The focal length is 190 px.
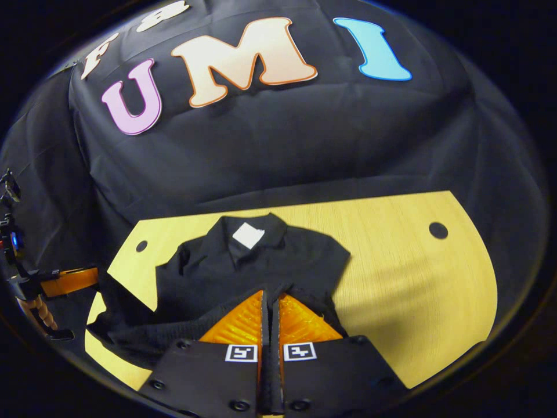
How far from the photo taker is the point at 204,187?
0.619 meters

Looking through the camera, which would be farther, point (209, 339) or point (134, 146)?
point (134, 146)

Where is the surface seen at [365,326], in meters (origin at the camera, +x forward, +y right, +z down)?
(0.198, 0.127, 0.180)

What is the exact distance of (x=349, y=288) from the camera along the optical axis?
253 mm

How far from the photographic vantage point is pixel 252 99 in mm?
416

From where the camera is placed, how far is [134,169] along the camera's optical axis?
574 millimetres

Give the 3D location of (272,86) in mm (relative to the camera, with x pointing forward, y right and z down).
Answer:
(388, -6, -349)

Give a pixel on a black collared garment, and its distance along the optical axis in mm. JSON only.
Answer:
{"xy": [222, 273], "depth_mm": 337}

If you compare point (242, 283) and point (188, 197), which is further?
point (188, 197)

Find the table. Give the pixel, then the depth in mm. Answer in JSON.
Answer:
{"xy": [408, 273], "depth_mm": 238}

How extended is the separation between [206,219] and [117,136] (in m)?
0.523

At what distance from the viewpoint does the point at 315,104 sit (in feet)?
1.350

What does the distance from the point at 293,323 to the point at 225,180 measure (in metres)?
0.565

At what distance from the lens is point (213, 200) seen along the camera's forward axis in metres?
0.656

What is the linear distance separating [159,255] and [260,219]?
0.959 ft

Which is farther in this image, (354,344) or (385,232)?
(385,232)

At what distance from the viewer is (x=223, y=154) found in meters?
0.532

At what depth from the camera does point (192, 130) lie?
481 millimetres

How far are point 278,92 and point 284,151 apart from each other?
19.2cm
